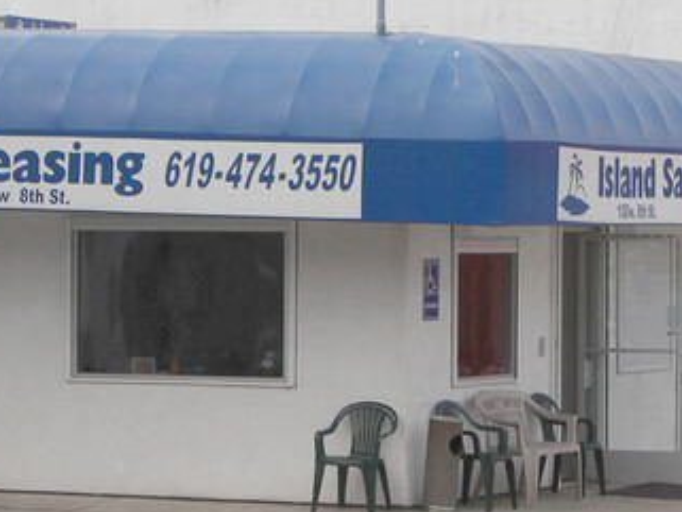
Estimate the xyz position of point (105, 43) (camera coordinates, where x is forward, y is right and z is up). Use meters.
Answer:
(20.64, -2.00, 1.80)

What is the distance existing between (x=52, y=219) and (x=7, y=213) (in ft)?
1.33

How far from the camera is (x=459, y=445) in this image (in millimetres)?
20593

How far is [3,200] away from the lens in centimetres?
2036

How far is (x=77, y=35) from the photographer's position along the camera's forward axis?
21046 mm

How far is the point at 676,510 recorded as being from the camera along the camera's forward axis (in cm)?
2130

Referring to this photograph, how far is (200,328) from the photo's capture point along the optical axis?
69.7ft

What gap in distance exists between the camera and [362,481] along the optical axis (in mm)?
20861

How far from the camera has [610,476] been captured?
77.5 ft

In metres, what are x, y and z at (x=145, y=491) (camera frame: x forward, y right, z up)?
(21.27, -1.70, -2.06)

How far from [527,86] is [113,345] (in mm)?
4369

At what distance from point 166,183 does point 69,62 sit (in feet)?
4.65

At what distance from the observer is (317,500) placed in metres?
20.4

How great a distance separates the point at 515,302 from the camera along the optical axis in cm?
2202

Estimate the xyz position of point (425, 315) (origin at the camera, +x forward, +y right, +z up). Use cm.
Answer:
(2074, 71, -50)

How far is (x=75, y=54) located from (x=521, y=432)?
4.96 meters

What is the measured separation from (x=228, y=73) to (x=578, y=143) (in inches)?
114

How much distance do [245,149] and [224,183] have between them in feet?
1.11
